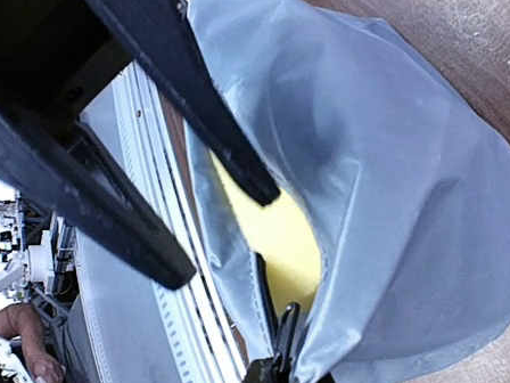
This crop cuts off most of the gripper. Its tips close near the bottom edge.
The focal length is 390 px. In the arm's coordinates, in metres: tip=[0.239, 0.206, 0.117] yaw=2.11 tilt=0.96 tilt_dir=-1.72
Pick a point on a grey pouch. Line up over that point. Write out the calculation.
Grey pouch: at (351, 147)
Going straight down, the gripper lands at: (456, 302)
Error right in the picture ≈ 0.018 m (as if seen from straight overhead; perspective puts the point's pixel left of the landing spot)
Error up in the picture ≈ 0.058 m
Picture right, in the arm's axes = (cos(yaw), sin(yaw)) = (cos(2.11), sin(2.11)) = (-0.513, 0.858)
Picture up, in the arm's axes = (-sin(yaw), cos(yaw)) = (-0.858, -0.513)
Move = error right · picture right + error up · picture up = 0.018 · (-0.513, 0.858) + 0.058 · (-0.858, -0.513) = (-0.059, -0.014) m
Goal = tip + move = (0.239, 0.206) + (-0.059, -0.014) = (0.180, 0.192) m
Distance to move = √((-0.059)² + (-0.014)²) = 0.061 m
Already lined up (within 0.02 m)? 0.061 ≥ 0.02, so no
